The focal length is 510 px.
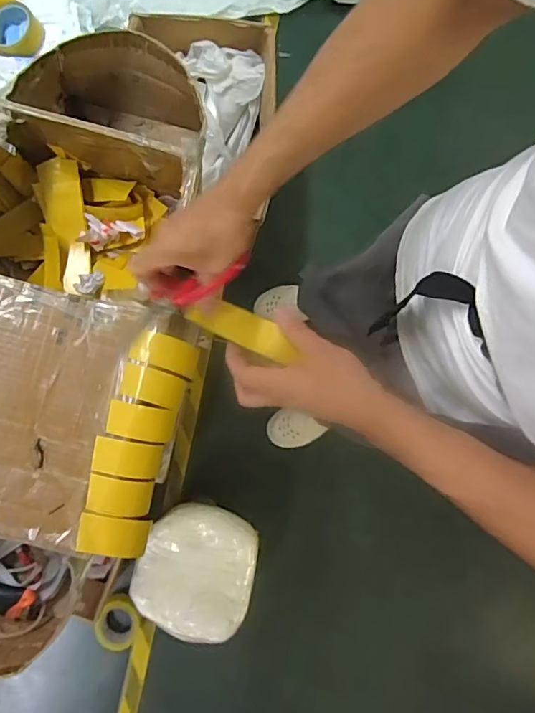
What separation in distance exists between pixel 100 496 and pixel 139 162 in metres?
0.40

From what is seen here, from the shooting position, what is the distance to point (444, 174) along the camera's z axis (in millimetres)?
1383

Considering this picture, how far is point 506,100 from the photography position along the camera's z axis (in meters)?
1.24

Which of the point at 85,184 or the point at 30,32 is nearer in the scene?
the point at 85,184

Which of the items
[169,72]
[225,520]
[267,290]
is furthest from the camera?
[267,290]

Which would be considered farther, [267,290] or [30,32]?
[267,290]

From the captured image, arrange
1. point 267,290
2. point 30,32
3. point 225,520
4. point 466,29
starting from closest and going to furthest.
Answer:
point 466,29
point 30,32
point 225,520
point 267,290

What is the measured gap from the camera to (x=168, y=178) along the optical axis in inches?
25.45

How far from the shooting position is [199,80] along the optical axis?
1219 mm

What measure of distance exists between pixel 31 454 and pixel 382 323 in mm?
445

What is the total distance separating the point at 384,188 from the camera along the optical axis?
4.566 ft

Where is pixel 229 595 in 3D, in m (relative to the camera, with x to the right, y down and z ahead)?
(-0.094, 0.510, 1.187)

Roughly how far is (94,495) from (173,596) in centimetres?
76.5

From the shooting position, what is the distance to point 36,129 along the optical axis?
57.3 centimetres

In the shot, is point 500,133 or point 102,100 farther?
point 500,133

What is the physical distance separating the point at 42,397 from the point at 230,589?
80.6cm

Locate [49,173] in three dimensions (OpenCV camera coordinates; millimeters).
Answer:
(-294, -249, 626)

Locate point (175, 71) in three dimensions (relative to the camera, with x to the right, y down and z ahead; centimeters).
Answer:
(-13.1, -40.4, 65.4)

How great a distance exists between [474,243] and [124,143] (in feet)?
1.33

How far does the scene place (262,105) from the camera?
1254 millimetres

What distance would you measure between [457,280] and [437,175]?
1071mm

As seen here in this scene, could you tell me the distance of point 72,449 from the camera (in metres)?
0.53

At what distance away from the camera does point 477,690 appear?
166.2cm
